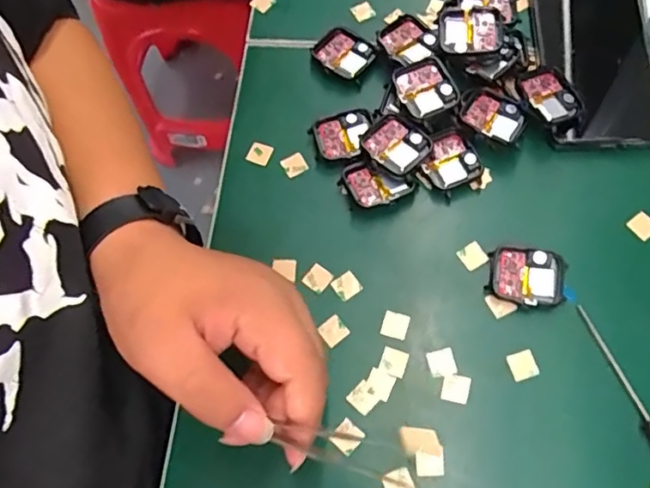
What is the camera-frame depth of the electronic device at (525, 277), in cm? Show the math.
Edge pixels: (485, 287), (564, 287)
Actual size parallel to the image plane ≈ 4.9 cm
Size in pixels = 564 - 485 = 79 px
Focal length ≈ 570 px
Distance = focal length * actual size / size in pixels = 570 * 4.9 / 79 = 35.4 cm
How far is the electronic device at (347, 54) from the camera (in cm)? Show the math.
Edge pixels: (320, 39), (367, 69)
Actual size parallel to the image plane ≈ 4.1 cm
Size in pixels = sqrt((367 - 320)^2 + (69 - 39)^2) = 56 px
Distance = focal length * actual size / size in pixels = 570 * 4.1 / 56 = 41.7 cm
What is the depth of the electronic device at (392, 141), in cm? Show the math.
Edge pixels: (373, 125), (421, 163)
Actual size parallel to the image plane ≈ 4.1 cm
Size in pixels = sqrt((421 - 373)^2 + (163 - 125)^2) = 61 px
Distance = focal length * actual size / size in pixels = 570 * 4.1 / 61 = 38.3 cm
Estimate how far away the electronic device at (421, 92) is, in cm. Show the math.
Edge pixels: (397, 98), (450, 78)
Actual size parallel to the image plane ≈ 3.9 cm
Size in pixels = sqrt((450 - 397)^2 + (98 - 78)^2) = 57 px
Distance = focal length * actual size / size in pixels = 570 * 3.9 / 57 = 39.0 cm
